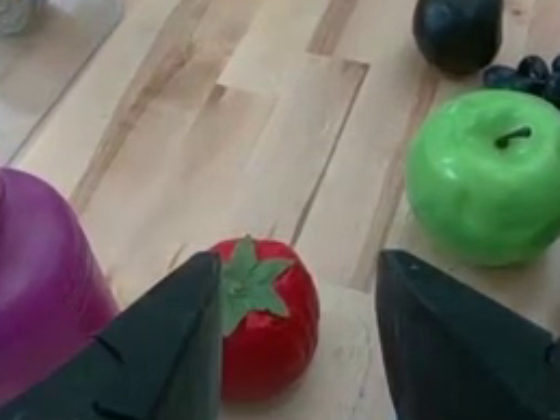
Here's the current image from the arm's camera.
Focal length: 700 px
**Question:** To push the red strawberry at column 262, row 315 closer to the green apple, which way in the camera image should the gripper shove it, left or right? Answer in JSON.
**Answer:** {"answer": "right"}

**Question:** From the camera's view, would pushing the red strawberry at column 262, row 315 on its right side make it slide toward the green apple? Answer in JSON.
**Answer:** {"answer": "no"}

